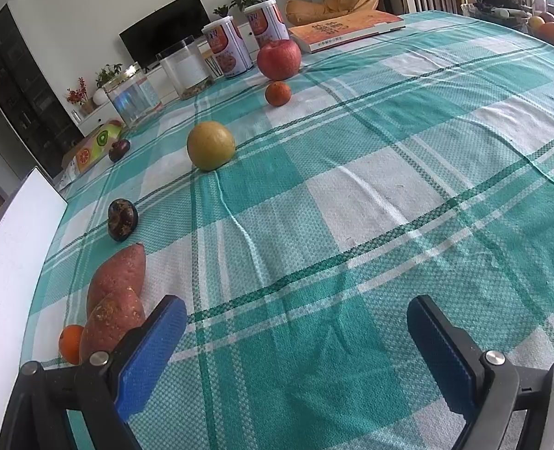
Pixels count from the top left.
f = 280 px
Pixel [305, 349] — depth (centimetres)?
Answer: Depth: 13 centimetres.
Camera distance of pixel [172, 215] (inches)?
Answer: Its depth is about 10 inches.
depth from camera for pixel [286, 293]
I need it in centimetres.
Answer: 16 centimetres from the camera.
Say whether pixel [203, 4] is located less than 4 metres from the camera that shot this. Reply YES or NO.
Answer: YES.
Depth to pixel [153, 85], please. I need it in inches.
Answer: 93 inches from the camera.
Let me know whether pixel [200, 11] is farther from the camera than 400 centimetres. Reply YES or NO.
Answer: NO.
